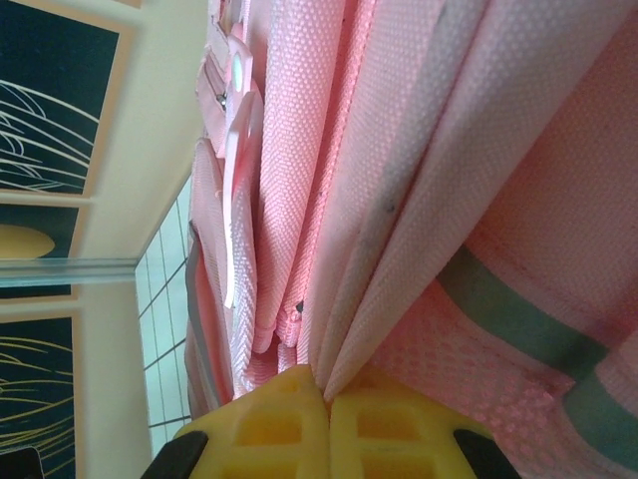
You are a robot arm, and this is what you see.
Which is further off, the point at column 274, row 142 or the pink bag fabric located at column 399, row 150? The point at column 274, row 142.
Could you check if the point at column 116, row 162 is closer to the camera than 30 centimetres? No.
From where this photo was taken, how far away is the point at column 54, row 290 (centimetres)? 77.0 centimetres.
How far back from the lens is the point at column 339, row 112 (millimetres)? 89 millimetres.
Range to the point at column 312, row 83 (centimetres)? 8.6 centimetres.
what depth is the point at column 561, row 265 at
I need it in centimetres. 8.4 centimetres.
